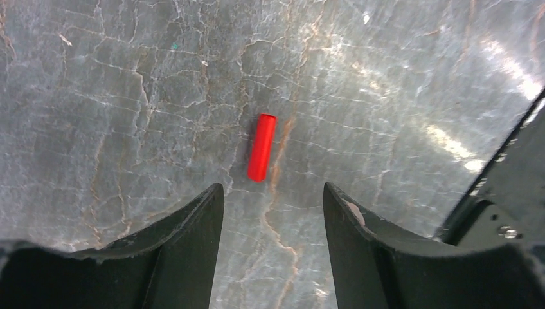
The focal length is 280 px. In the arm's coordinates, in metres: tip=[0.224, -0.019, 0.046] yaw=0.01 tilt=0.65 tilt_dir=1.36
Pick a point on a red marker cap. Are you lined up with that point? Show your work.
Red marker cap: at (258, 165)
Where the gripper would land if it went straight down: (265, 173)
Offset right in the image ≈ -0.005 m
Offset up in the image ≈ 0.006 m
Image right, in the arm's axes = (cos(yaw), sin(yaw)) = (cos(0.01), sin(0.01)) = (1.000, 0.010)
Image up, in the arm's axes = (-sin(yaw), cos(yaw)) = (-0.010, 1.000)
Move = offset right · image right + offset up · image up = -0.005 · (1.000, 0.010) + 0.006 · (-0.010, 1.000) = (-0.005, 0.006) m
Target = tip + move = (0.224, -0.019) + (-0.005, 0.006) = (0.219, -0.013) m
Distance to move = √((-0.005)² + 0.006²) = 0.008 m
Lined up (within 0.02 m)? 0.008 < 0.02, so yes
